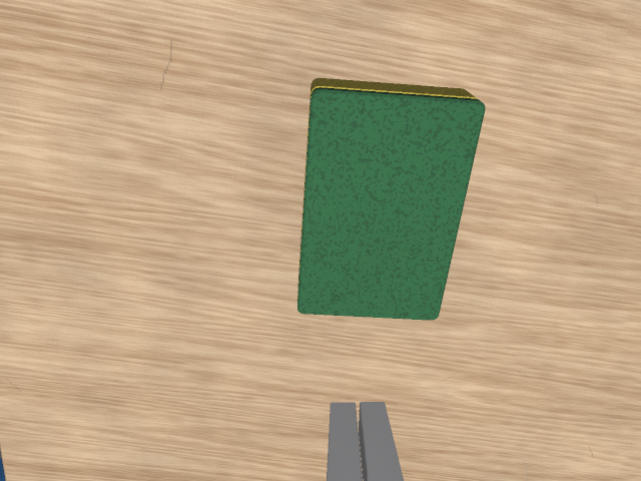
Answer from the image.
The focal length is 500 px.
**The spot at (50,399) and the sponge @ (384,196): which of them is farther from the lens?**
the spot at (50,399)

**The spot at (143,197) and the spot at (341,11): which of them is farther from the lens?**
the spot at (143,197)

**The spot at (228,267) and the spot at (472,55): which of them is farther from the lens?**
the spot at (228,267)

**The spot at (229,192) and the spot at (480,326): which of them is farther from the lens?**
the spot at (480,326)

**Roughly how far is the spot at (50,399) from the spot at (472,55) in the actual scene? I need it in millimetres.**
approximately 311mm

